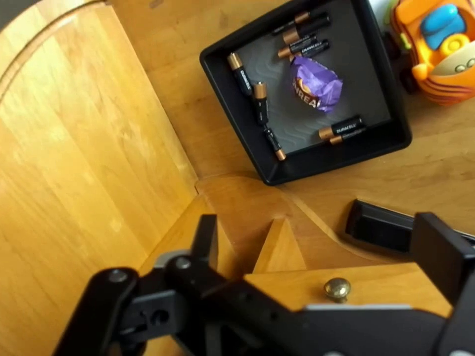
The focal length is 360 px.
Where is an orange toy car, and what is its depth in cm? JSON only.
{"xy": [458, 40], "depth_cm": 30.0}
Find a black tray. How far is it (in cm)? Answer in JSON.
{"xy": [386, 139], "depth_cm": 37.8}
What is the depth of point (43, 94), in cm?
33.3
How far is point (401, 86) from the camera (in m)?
0.378
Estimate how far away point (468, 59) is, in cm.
29.3
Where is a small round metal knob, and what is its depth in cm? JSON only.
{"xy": [338, 286], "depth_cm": 28.9}
